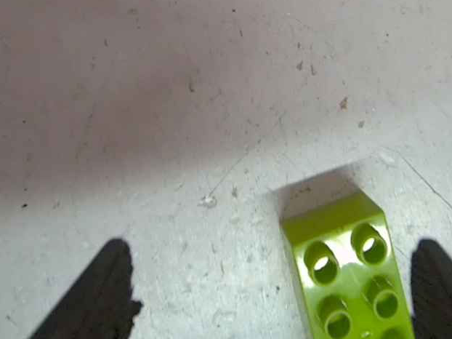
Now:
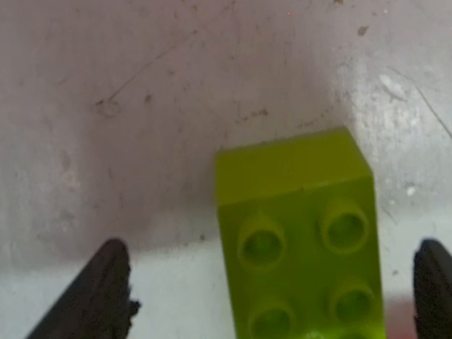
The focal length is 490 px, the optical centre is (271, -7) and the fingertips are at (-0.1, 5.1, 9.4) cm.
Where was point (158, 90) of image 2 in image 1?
[240, 184]
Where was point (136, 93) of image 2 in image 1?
[226, 188]
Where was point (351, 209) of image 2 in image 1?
[375, 236]
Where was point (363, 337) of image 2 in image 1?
[398, 329]
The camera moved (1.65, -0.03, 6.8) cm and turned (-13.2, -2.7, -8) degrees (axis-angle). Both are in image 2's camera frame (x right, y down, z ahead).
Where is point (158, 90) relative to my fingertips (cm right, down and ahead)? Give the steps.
Same point in image 1: (240, 184)
Lens distortion: small
Without the rotation = (240, 184) rotated by (13.2, 2.7, 8) degrees = (247, 59)
Disparity in x = 247 - 158 = 89 px
Pixels from centre = 247 - 271 = -24 px
Depth = (focal length * move right - pixels from centre * move ahead) / disparity = (490 * 1.65 - (-24) * 6.8) / 89 = (808.5 - (-163.2)) / 89 = 971.7 / 89 = 10.9 cm
Right of the camera ~ -2.5 cm
Down from the camera ~ 2.0 cm
Offset = (right, down, depth) - fingertips = (-2.5, 2.0, 10.9) - (-0.1, 5.1, 9.4) = (-2.4, -3.1, 1.5) cm
Is that point where the fingertips would close? no
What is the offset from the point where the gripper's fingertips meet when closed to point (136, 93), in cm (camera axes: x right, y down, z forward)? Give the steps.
Same point in image 1: (226, 188)
Lens distortion: small
Without the rotation = (226, 188) rotated by (13.2, 2.7, 8) degrees = (234, 60)
Disparity in x = 234 - 136 = 98 px
Pixels from centre = 234 - 271 = -37 px
Depth = (focal length * move right - pixels from centre * move ahead) / disparity = (490 * 1.65 - (-37) * 6.8) / 98 = (808.5 - (-251.6)) / 98 = 1060.1 / 98 = 10.8 cm
Right of the camera = (x - centre x) * depth / focal length = (136 - 271) * 10.8 / 490 = -3.0 cm
Down from the camera = (y - centre y) * depth / focal length = (93 - (-7)) * 10.8 / 490 = 2.2 cm
Offset = (right, down, depth) - fingertips = (-3.0, 2.2, 10.8) - (-0.1, 5.1, 9.4) = (-2.9, -2.9, 1.4) cm
Is that point where the fingertips would close? no
